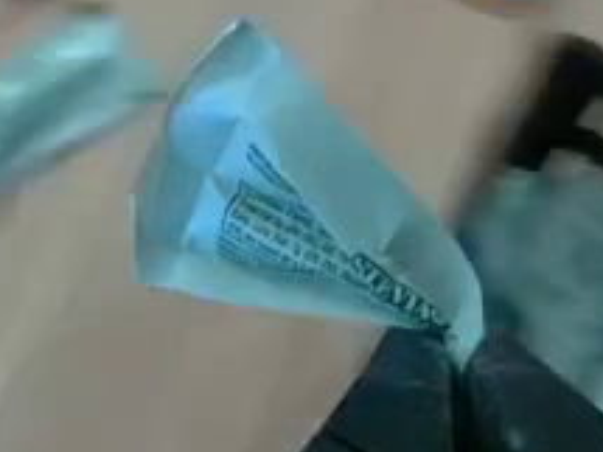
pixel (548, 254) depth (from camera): 23.2cm
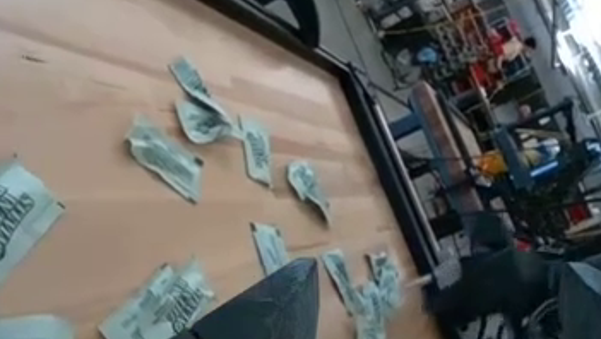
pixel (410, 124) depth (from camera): 177.5cm
